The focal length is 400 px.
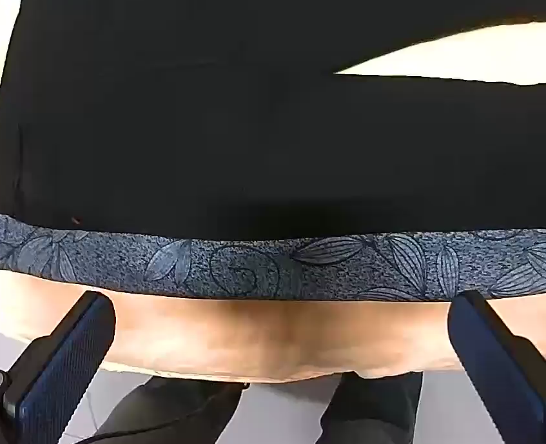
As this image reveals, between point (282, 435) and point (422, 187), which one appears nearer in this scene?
point (422, 187)

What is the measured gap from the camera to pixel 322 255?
26.8cm

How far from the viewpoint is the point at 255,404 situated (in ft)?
2.85

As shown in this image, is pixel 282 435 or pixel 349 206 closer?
pixel 349 206

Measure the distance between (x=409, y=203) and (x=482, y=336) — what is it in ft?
0.58

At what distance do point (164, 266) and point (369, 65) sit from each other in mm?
216

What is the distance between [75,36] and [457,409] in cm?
101.5

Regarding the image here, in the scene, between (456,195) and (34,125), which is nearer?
(456,195)

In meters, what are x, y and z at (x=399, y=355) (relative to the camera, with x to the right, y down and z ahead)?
(0.102, 0.111, 0.300)

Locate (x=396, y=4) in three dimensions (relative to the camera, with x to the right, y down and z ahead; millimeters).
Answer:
(97, -168, 267)

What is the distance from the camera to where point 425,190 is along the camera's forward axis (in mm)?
258

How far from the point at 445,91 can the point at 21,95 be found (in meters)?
0.39

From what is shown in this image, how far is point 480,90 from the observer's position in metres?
0.26

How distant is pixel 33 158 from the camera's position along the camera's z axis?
0.32 m

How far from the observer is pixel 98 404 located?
90.4 cm

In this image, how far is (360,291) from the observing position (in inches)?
10.69

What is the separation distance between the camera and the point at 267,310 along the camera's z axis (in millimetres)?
309

